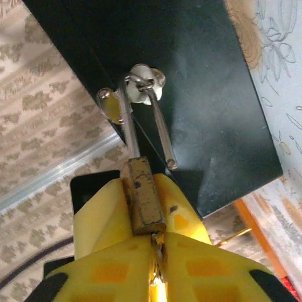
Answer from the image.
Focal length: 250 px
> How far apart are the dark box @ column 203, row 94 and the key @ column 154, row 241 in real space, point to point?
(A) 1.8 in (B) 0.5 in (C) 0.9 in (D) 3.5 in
D
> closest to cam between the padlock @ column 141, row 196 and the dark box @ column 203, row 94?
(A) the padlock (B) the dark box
A
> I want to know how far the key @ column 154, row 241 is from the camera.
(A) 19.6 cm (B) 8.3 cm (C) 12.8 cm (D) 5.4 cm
B
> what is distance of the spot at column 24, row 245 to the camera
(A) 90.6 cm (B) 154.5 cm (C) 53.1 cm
A
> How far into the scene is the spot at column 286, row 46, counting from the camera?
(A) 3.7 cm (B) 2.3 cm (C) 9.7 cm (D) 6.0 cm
C
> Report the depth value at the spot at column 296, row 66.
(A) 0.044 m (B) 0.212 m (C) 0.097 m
C
